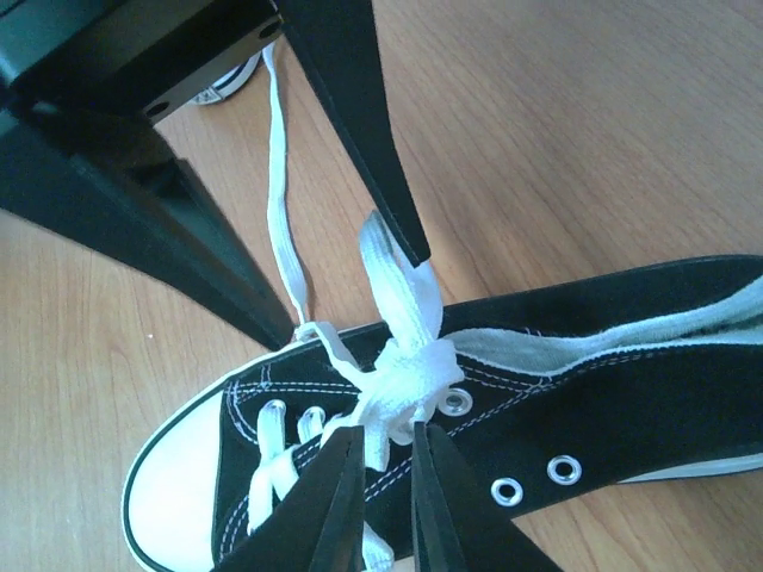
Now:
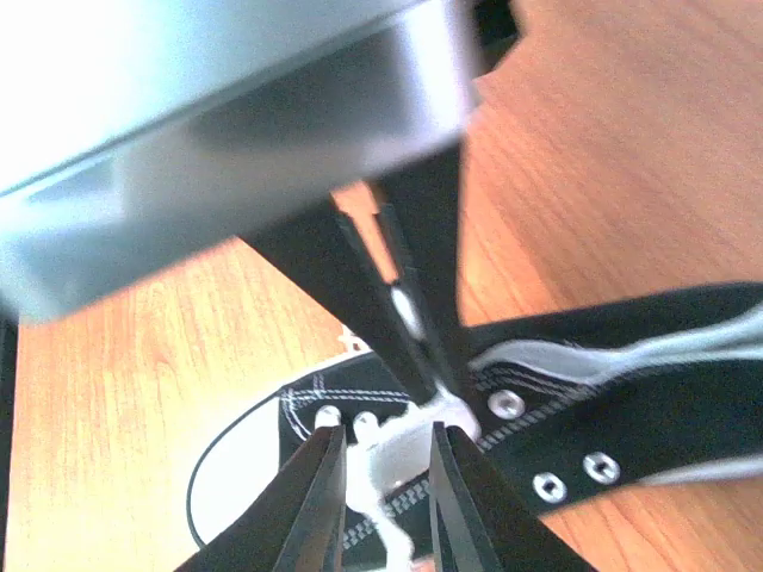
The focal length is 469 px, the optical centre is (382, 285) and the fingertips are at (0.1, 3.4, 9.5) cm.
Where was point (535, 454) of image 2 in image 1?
[491, 456]
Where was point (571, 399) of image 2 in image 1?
[529, 395]
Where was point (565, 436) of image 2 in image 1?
[523, 436]
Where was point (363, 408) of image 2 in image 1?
[311, 402]
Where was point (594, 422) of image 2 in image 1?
[556, 419]
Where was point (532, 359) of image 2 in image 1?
[484, 349]
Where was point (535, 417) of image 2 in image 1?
[489, 415]
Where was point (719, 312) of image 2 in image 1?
[703, 292]
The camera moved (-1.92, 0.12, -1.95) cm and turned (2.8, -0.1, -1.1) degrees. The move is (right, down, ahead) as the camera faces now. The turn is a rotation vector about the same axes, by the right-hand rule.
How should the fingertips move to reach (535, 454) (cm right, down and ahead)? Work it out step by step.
Same point in image 1: (491, 456)
Lens distortion: small
Without the rotation = (491, 456) rotated by (-2.8, 0.1, 1.1) degrees = (490, 485)
Shift in x = 490 - 535 = -45 px
Pixels from centre = 490 - 382 = 108 px
Depth = (focal length × move right - pixels from centre × move ahead) / shift = (469 × (-1.92) - 108 × (-1.95)) / (-45) = (-900.48 - (-210.6)) / (-45) = -689.88 / (-45) = 15.3 cm
Right of the camera = (x - centre x) × depth / focal length = (535 - 382) × 15.3 / 469 = 5.0 cm
Down from the camera = (y - centre y) × depth / focal length = (454 - 285) × 15.3 / 469 = 5.5 cm
Offset = (right, down, depth) - fingertips = (5.0, 5.5, 15.3) - (0.1, 3.4, 9.5) = (4.9, 2.1, 5.8) cm
Between the fingers? no
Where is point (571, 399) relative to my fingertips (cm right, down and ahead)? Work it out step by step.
Same point in image 1: (529, 395)
Lens distortion: small
Without the rotation = (529, 395) rotated by (-2.8, 0.1, 1.1) degrees = (529, 422)
Shift in x = 529 - 571 = -42 px
Pixels from centre = 529 - 382 = 147 px
Depth = (focal length × move right - pixels from centre × move ahead) / shift = (469 × (-1.92) - 147 × (-1.95)) / (-42) = (-900.48 - (-286.65)) / (-42) = -613.83 / (-42) = 14.6 cm
Right of the camera = (x - centre x) × depth / focal length = (571 - 382) × 14.6 / 469 = 5.9 cm
Down from the camera = (y - centre y) × depth / focal length = (399 - 285) × 14.6 / 469 = 3.5 cm
Offset = (right, down, depth) - fingertips = (5.9, 3.5, 14.6) - (0.1, 3.4, 9.5) = (5.8, 0.1, 5.1) cm
Between the fingers? no
